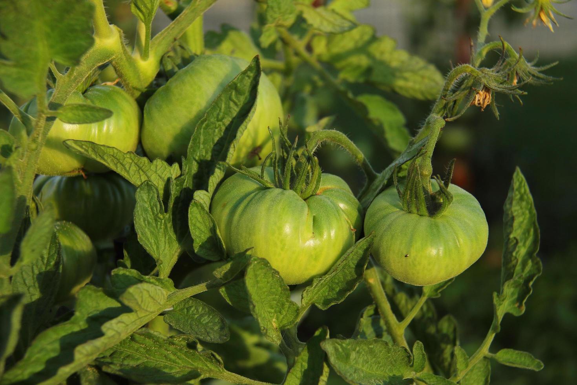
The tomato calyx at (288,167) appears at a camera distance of 18.9 inches.
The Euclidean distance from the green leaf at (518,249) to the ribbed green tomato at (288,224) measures 6.4 inches.
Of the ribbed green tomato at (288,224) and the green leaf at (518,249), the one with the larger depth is the green leaf.
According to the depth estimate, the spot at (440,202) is 19.0 inches from the camera.
